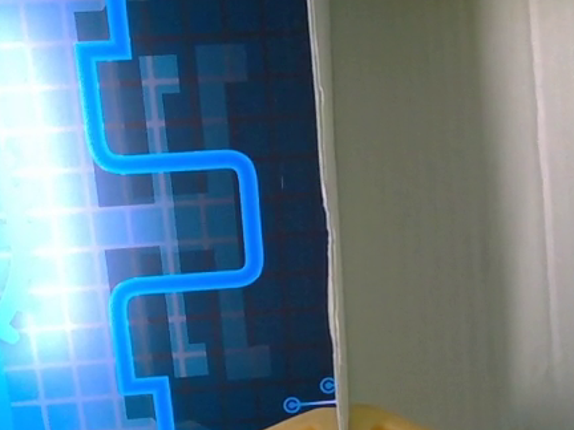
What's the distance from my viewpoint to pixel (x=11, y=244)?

51.4 cm from the camera.

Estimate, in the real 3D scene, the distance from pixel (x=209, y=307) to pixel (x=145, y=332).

It comes to 6.8 cm.

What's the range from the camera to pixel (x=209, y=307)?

It's about 51.5 cm away.

